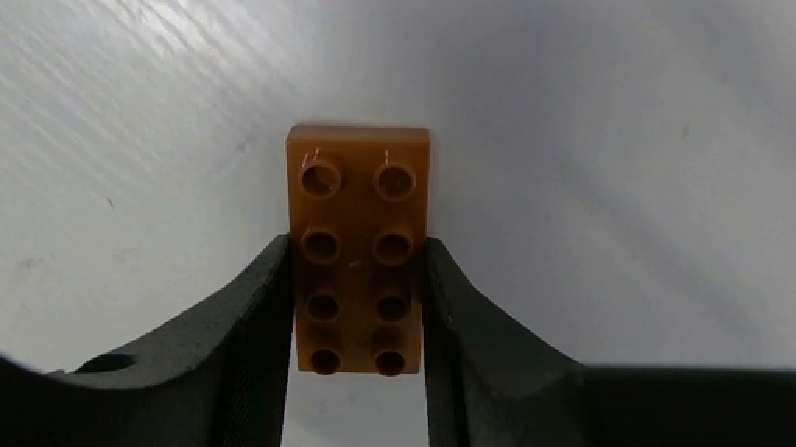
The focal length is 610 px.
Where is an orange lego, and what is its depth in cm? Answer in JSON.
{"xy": [359, 243], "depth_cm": 14.0}
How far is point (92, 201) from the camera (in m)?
0.15
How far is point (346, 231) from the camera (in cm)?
13.9
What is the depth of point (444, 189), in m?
0.15
